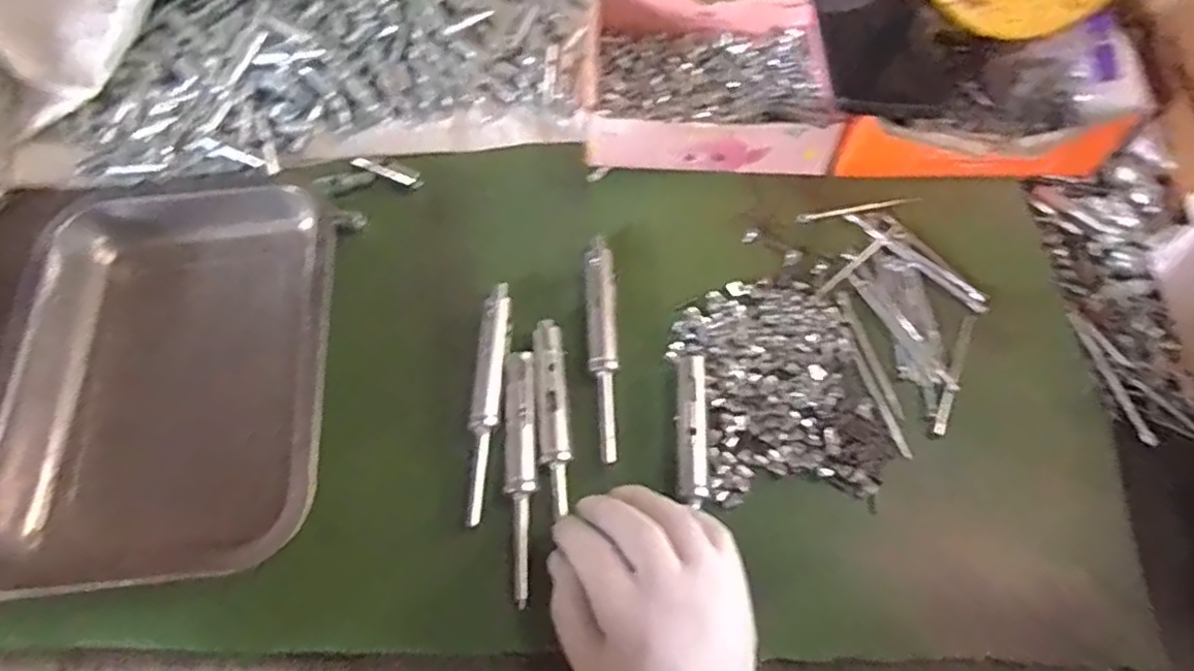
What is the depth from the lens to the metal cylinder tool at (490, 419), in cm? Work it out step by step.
Opposite edges: (501, 282), (470, 528)
True size across the view ≈ 15.2 cm
Size in the image = √((501 − 470)² + (528 − 282)²) = 248 px
Focal length ≈ 680 px
Depth = focal length × true size ÷ size in the image = 680 × 15.2 ÷ 248 = 41.7 cm
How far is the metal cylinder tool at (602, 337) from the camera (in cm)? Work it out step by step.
Opposite edges: (598, 235), (607, 463)
True size across the view ≈ 14.4 cm
Size in the image = √((607 − 598)² + (463 − 235)²) = 228 px
Depth = focal length × true size ÷ size in the image = 680 × 14.4 ÷ 228 = 42.9 cm
